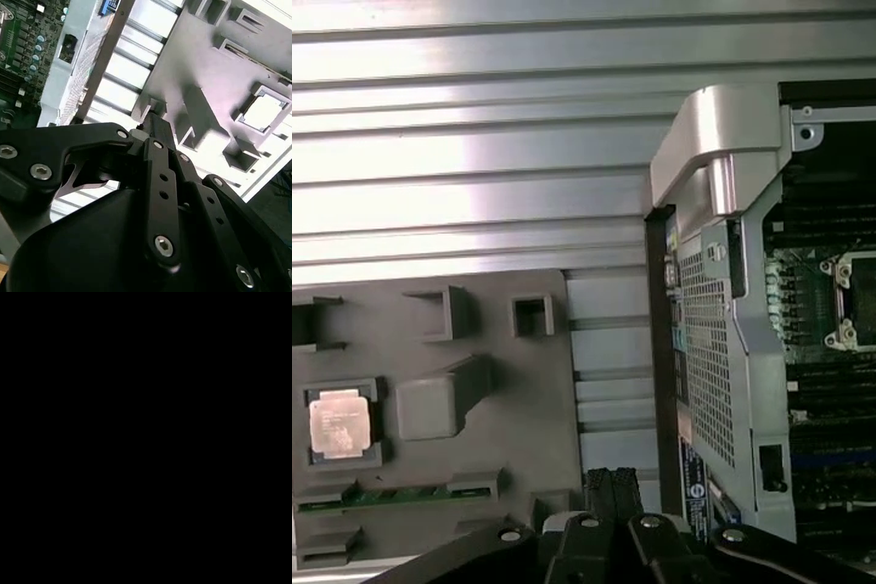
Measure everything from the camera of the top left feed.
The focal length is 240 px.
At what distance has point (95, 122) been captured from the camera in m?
0.392

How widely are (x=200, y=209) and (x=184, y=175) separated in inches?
0.97

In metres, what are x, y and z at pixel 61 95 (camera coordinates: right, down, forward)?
(-0.068, -0.041, 0.190)

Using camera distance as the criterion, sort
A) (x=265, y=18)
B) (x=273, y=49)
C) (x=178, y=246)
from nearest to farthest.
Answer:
(x=178, y=246)
(x=265, y=18)
(x=273, y=49)

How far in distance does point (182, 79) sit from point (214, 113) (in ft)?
0.249

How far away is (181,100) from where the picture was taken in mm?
367

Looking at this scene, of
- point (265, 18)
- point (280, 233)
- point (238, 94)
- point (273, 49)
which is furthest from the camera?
point (280, 233)

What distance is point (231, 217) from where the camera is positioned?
0.110 m

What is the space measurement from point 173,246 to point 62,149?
5.1cm

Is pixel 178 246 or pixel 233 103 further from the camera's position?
pixel 233 103

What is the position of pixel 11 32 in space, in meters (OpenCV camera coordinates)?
(-0.174, -0.148, 0.301)

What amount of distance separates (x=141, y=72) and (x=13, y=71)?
180 mm

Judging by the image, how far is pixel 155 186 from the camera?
0.291 ft

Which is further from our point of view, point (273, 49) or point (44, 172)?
point (273, 49)

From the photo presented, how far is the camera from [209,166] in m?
0.439

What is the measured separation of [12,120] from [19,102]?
0.030 m

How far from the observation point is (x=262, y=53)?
12.92 inches

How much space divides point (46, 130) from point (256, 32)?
30.0cm

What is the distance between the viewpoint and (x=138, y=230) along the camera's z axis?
0.072 meters

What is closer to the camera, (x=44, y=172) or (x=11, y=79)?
(x=44, y=172)

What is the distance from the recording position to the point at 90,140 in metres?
0.101

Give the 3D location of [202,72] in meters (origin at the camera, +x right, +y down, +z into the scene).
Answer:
(0.080, -0.104, 0.343)

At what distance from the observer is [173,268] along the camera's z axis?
0.203ft
